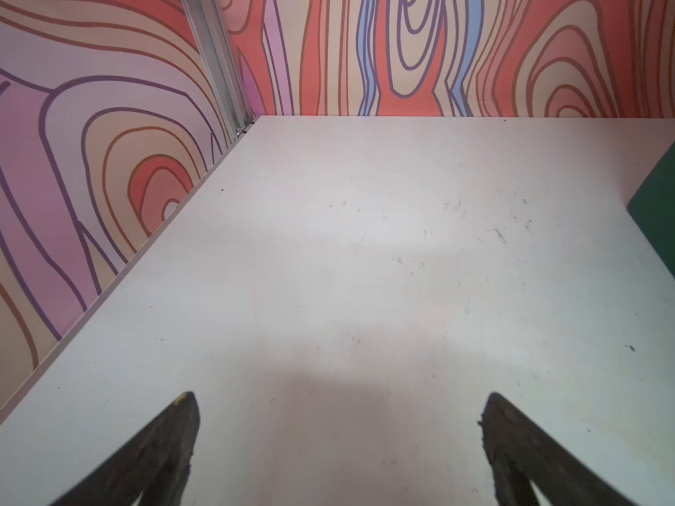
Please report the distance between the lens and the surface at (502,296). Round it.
It's roughly 0.20m from the lens.
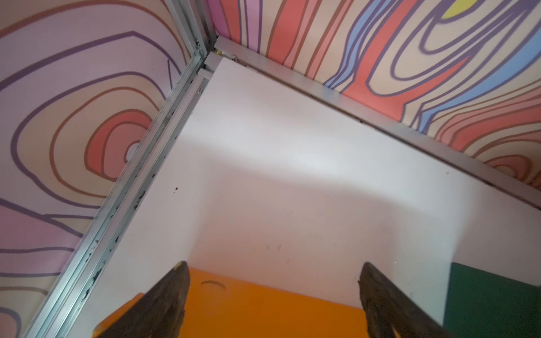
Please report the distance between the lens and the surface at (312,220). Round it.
It's roughly 0.23m from the lens.
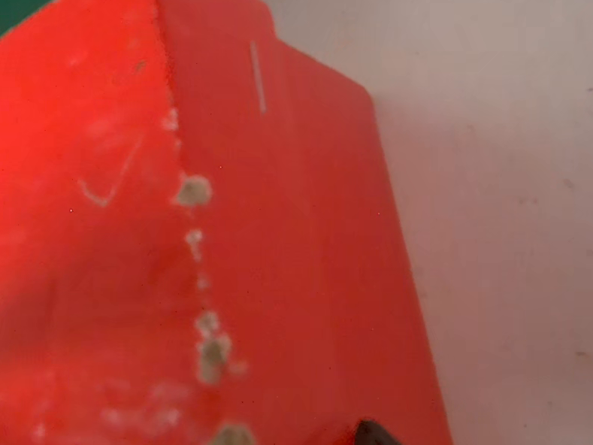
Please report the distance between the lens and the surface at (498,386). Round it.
It's roughly 0.17m from the lens.
